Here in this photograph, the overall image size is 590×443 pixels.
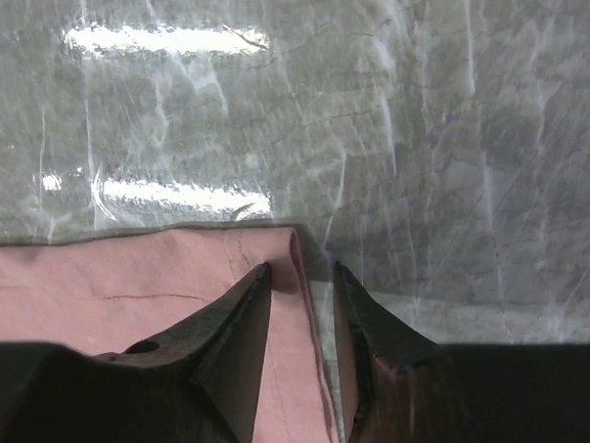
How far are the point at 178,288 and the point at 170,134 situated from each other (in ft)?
0.211

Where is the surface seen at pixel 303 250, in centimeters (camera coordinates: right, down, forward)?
(0.3, 1.1, 14.9)

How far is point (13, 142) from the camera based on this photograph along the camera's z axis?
16.0cm

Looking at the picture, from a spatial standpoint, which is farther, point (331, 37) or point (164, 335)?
point (331, 37)

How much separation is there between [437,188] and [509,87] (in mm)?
36

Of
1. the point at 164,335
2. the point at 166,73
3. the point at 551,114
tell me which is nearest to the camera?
the point at 164,335

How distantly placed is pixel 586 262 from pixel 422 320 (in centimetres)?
5.8

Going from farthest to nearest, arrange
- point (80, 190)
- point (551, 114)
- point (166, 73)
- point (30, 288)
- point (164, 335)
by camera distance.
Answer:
1. point (30, 288)
2. point (80, 190)
3. point (166, 73)
4. point (551, 114)
5. point (164, 335)

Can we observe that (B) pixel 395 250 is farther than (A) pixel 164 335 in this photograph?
Yes

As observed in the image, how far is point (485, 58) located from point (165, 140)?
106 millimetres

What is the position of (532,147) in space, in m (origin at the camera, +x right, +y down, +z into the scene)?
(0.070, -0.022, 0.115)

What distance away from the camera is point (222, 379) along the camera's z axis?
0.073 meters

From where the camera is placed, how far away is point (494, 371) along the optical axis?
31 mm

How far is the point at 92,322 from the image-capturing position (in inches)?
7.49

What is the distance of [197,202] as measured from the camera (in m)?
0.151

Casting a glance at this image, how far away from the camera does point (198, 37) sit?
125 millimetres

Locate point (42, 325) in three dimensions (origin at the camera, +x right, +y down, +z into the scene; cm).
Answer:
(-12.3, 5.1, 20.1)

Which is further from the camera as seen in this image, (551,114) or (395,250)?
(395,250)

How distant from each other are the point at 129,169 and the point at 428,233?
11.1 centimetres

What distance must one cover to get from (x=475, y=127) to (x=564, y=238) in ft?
0.157

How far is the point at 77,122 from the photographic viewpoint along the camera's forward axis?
149mm

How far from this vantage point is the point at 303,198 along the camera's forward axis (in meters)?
0.140

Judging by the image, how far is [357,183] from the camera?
0.133 metres
